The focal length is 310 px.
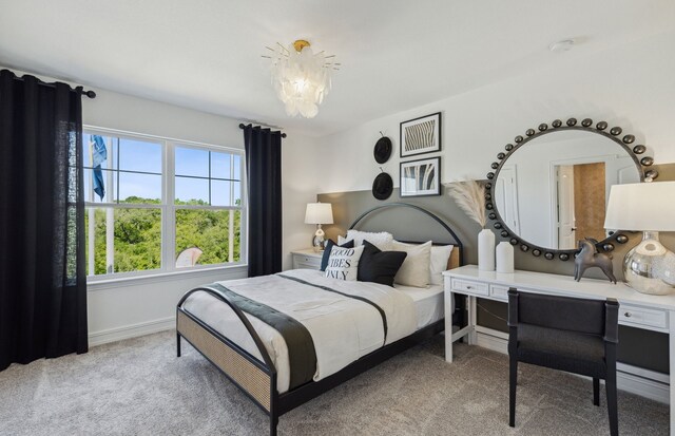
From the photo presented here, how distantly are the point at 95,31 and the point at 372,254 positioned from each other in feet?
8.97

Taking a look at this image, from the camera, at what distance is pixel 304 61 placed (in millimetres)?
2008

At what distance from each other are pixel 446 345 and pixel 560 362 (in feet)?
3.34

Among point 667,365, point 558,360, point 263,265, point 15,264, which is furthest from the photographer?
point 263,265

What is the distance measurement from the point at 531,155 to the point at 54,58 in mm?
4036

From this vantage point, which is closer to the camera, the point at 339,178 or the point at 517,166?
the point at 517,166

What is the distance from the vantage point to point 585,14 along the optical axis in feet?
6.43

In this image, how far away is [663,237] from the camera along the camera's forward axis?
2.20 meters

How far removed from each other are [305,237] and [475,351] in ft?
9.25

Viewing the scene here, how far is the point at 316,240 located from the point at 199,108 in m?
2.27

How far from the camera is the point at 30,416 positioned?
1.99 metres

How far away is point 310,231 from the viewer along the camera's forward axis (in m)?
4.95

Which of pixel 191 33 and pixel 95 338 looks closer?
pixel 191 33

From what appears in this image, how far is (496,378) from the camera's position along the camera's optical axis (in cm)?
241

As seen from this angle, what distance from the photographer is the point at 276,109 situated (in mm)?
3680

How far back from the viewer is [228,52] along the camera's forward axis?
7.91 feet

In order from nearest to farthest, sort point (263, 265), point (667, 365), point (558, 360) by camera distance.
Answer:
1. point (558, 360)
2. point (667, 365)
3. point (263, 265)

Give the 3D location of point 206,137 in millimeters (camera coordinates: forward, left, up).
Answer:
(3855, 1612, 984)

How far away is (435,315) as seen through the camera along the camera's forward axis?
2803 mm

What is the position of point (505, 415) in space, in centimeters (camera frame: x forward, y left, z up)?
(197, -105, -124)

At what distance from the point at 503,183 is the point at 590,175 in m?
0.63

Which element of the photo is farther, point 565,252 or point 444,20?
point 565,252

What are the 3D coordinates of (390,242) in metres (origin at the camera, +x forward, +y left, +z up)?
(3.41, -0.58, -0.26)
